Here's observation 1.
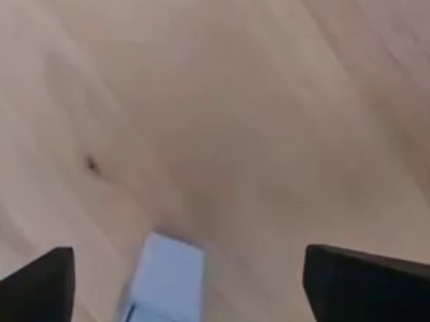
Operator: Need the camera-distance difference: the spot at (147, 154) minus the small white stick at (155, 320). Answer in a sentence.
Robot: It's 2.7 cm deeper.
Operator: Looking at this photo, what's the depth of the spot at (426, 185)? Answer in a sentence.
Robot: It's 12.6 cm away.
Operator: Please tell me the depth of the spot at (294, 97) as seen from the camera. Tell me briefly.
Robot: Maybe 12.1 cm.
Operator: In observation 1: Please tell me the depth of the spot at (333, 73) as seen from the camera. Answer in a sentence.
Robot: The camera is 11.9 cm from the spot at (333, 73).
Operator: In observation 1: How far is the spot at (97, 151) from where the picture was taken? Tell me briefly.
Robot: Approximately 12.4 cm.
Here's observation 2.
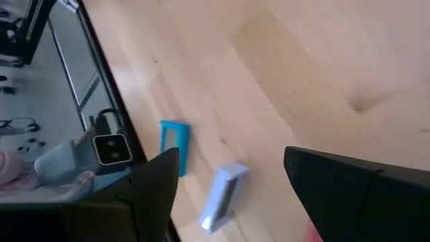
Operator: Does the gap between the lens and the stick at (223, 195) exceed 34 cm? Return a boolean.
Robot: false
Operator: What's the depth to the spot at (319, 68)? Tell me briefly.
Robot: Maybe 17.3 cm.
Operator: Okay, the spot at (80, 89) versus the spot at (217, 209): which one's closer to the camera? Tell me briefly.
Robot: The spot at (217, 209).
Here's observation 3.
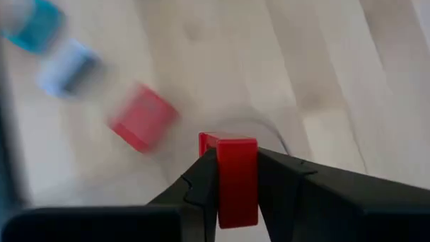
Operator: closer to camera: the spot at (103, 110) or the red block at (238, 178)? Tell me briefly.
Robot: The red block at (238, 178), by the look of it.
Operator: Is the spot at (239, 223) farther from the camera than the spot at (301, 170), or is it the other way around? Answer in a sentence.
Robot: The spot at (239, 223) is further away.
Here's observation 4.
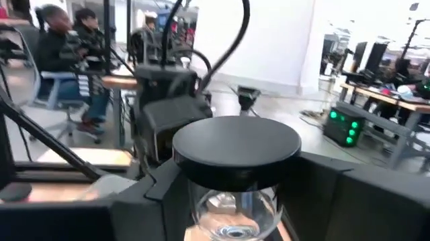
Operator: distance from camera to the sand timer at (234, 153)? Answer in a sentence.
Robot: I'd estimate 7.6 cm.
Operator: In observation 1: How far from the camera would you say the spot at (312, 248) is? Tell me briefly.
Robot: About 10.8 cm.
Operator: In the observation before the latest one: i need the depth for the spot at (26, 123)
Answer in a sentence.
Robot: The camera is 26.8 cm from the spot at (26, 123).
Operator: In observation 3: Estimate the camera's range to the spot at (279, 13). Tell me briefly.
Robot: Maybe 24.4 cm.
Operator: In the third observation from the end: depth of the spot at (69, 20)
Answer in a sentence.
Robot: It's 44.3 cm away.
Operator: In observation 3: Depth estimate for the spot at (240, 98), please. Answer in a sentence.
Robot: Its depth is about 24.3 cm.
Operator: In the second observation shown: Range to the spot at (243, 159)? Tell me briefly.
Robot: Depth: 21.3 cm.
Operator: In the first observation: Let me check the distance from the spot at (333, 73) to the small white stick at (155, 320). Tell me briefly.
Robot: 7.0 cm
